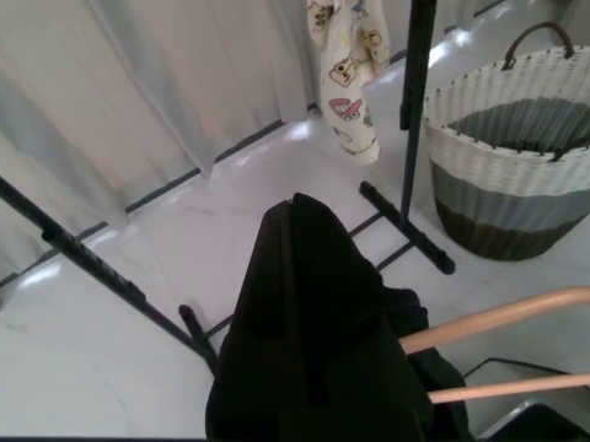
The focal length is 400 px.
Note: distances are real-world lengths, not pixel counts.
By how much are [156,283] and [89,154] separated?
1.639 feet

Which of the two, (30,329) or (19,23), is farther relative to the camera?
(30,329)

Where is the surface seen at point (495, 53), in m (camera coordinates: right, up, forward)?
(0.804, 0.676, 1.660)

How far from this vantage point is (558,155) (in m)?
0.805

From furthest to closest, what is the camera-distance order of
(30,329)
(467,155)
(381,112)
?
(381,112) > (30,329) > (467,155)

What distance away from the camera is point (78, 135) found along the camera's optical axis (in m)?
1.231

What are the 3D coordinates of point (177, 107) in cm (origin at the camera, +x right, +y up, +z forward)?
(-40.2, 38.9, 132.8)

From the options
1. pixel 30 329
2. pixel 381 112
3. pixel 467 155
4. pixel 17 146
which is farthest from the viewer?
pixel 381 112

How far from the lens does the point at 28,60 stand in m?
1.019

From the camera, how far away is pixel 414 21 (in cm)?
71.3

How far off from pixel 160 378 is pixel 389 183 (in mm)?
975

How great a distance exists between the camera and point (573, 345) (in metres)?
1.053

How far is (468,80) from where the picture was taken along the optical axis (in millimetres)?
1003

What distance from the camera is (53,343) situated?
1260 mm

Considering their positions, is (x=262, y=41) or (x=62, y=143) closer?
(x=62, y=143)

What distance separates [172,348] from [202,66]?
924 mm

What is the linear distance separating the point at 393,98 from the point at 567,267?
848 mm

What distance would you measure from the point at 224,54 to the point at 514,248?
1065mm

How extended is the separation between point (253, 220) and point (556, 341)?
93.3 centimetres

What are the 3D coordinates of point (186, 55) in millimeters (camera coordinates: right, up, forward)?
(-352, 534, 1253)

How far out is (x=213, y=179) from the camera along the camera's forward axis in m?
1.539

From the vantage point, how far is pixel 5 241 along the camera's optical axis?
4.316ft

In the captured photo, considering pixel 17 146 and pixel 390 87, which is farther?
pixel 390 87
